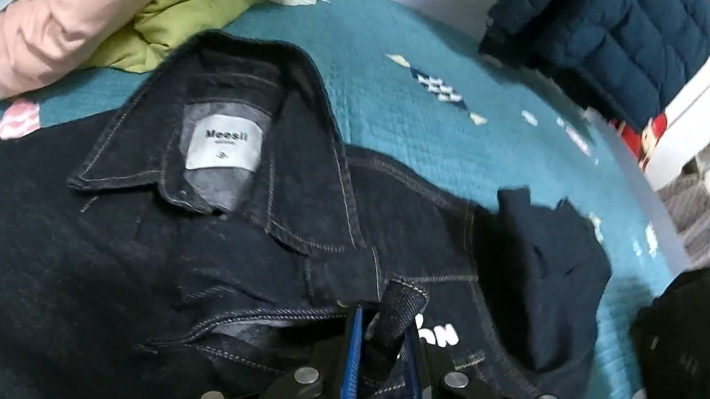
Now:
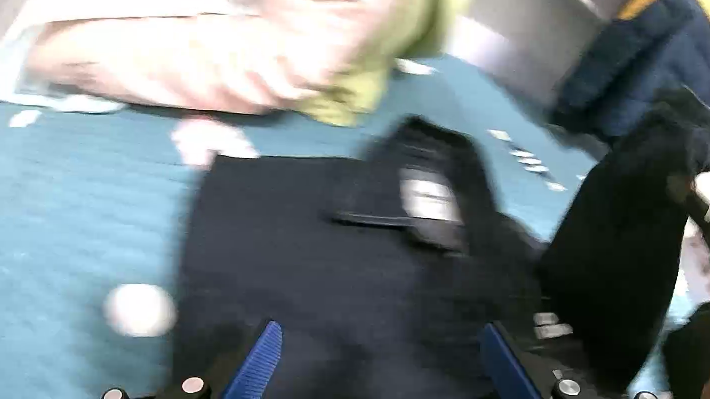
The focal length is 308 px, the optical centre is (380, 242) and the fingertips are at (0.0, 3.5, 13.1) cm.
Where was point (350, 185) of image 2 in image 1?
[103, 142]
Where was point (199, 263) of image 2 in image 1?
out of view
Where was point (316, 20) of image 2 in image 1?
out of view
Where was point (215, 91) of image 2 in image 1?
[11, 73]
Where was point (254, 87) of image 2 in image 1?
[34, 57]
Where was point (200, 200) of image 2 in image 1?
out of view
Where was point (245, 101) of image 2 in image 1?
[33, 74]
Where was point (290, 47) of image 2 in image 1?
[57, 2]
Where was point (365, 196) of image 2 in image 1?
[115, 152]
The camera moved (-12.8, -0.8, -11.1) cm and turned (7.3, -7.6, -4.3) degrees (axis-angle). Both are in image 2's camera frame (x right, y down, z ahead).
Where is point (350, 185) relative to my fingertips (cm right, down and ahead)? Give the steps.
Same point in image 1: (103, 142)
Lens distortion: too large to triangulate
Depth by eye ~ 26.7 cm
Right of the camera = (x - centre x) * depth / focal length = (350 - 380) * 26.7 / 308 = -2.6 cm
Down from the camera = (y - centre y) * depth / focal length = (185 - 242) * 26.7 / 308 = -4.9 cm
From the fingertips = (right, down, depth) - fingertips = (-2.6, -4.9, 26.7) - (0.0, 3.5, 13.1) = (-2.6, -8.4, 13.6) cm
Between the fingers? no
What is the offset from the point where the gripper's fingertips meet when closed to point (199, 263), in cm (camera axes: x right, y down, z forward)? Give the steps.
Same point in image 1: out of view, so can't triangulate
Depth by eye ~ 17.1 cm
Right of the camera ~ -11.5 cm
Down from the camera ~ 1.4 cm
From the fingertips = (right, down, depth) - fingertips = (-11.5, 1.4, 17.1) - (0.0, 3.5, 13.1) = (-11.5, -2.1, 4.0) cm
Between the fingers? no
